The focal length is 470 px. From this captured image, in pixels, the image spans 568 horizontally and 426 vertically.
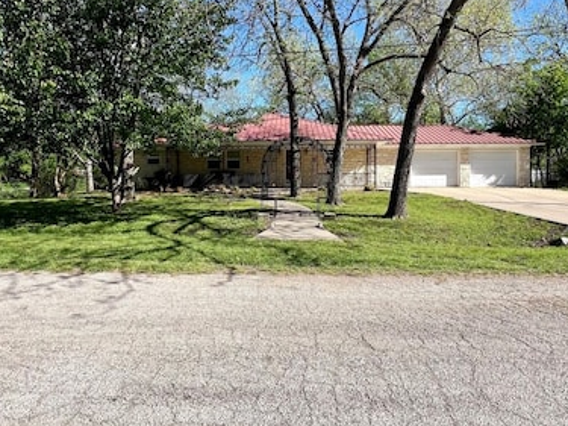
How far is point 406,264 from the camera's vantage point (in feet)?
22.3

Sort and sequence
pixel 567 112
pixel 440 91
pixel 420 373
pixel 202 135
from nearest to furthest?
pixel 420 373, pixel 202 135, pixel 567 112, pixel 440 91

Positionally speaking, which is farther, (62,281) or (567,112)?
(567,112)

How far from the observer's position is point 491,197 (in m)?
18.8

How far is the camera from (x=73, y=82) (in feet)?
33.5

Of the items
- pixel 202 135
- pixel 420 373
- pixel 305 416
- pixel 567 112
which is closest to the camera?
pixel 305 416

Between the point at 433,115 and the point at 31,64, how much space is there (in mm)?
31486

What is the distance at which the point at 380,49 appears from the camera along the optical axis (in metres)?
16.5

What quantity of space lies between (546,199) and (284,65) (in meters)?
11.3

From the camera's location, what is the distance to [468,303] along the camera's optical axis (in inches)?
197

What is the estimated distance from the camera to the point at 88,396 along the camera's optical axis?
2941 millimetres

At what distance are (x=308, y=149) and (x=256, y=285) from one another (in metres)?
18.2

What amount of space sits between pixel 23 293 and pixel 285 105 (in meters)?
22.2

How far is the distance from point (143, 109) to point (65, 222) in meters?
3.34

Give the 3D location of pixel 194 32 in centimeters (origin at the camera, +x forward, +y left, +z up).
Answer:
(1139, 222, 448)

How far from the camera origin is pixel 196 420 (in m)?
2.69

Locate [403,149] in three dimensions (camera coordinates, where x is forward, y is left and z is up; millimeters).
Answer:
(11213, -2837, 1534)

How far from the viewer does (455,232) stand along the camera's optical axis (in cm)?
1037

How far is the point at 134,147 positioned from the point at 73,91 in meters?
1.87

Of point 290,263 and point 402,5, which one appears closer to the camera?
point 290,263

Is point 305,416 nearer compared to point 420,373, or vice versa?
point 305,416

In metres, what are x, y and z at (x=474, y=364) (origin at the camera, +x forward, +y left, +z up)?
(3.47, -1.36, -1.07)

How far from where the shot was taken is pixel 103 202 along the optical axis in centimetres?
1568
